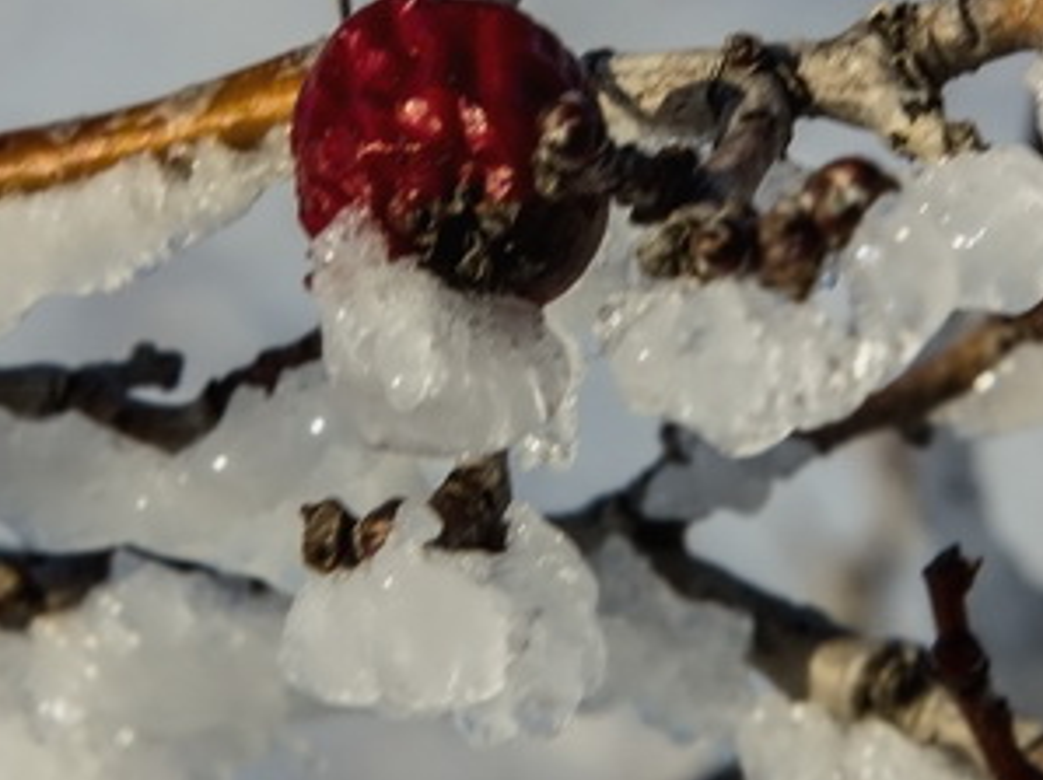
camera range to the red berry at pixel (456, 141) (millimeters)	131
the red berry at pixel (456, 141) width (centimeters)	1
